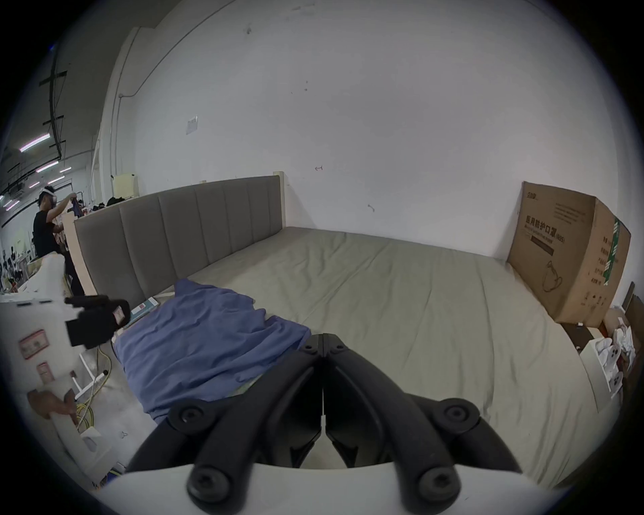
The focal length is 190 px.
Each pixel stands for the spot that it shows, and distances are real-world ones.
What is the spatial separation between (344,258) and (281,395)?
2.496ft

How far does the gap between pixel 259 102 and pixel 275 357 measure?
5.018ft

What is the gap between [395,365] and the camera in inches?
13.21

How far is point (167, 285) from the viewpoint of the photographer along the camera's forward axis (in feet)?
1.859

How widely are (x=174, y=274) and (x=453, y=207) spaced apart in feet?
4.481

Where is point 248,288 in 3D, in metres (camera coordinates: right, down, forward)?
(-0.242, 0.103, 0.597)

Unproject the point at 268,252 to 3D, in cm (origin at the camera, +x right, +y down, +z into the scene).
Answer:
(-25.5, -2.4, 88.3)

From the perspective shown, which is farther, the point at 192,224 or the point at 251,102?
the point at 251,102

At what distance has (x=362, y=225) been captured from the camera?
112.5 centimetres

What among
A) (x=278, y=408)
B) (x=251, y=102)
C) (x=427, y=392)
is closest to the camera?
(x=278, y=408)

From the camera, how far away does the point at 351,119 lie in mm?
894

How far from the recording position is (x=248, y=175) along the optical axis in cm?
129.8

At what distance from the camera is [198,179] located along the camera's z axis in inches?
60.28

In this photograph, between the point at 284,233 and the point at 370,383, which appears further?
the point at 284,233

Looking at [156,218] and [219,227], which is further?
[219,227]

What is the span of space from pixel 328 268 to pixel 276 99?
47.00 inches

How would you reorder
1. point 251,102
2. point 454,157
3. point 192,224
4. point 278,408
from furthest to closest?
point 251,102 > point 454,157 > point 192,224 > point 278,408

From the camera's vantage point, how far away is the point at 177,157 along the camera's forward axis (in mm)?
1557

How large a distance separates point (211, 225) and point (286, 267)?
1.274 feet

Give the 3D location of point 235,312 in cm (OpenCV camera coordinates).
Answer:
(-22.8, 14.6, 45.9)

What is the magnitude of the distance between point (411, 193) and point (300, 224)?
0.735 meters

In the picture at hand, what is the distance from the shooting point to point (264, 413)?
0.151 ft

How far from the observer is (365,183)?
1020mm
